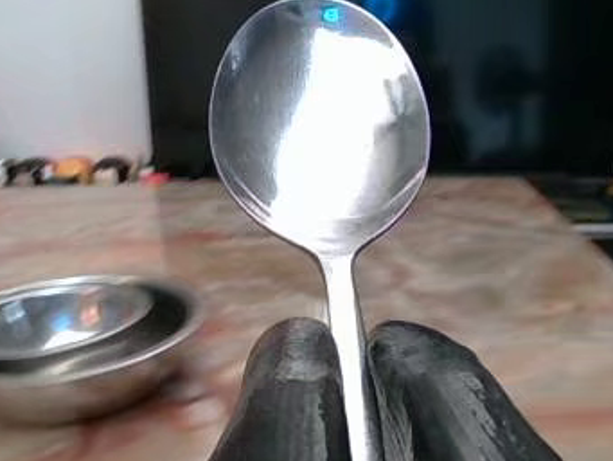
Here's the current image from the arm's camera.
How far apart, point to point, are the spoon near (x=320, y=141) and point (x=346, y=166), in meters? Somewhere around 0.006 m.
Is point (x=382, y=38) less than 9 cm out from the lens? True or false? false
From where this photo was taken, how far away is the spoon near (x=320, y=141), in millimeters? Close to 128 mm.
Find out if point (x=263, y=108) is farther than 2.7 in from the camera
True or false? true
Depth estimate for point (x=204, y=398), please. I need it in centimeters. Point (x=204, y=398) sits about 41.9 cm away.
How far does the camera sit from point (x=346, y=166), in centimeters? Point (x=346, y=166) sits about 12.7 cm away.
